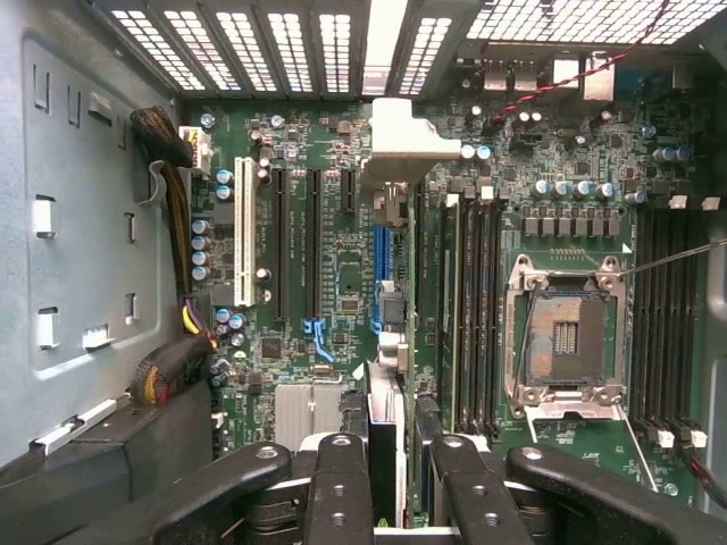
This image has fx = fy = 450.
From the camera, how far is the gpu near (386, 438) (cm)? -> 12.7 cm.
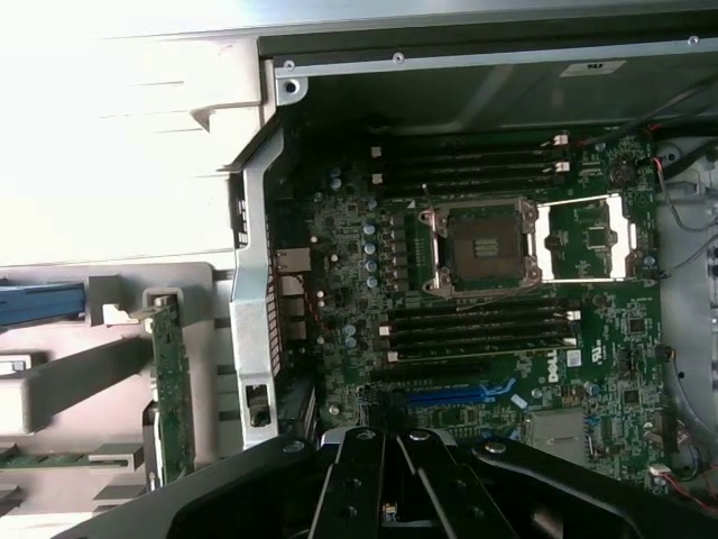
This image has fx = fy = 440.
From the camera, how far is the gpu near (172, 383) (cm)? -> 31.0 cm.
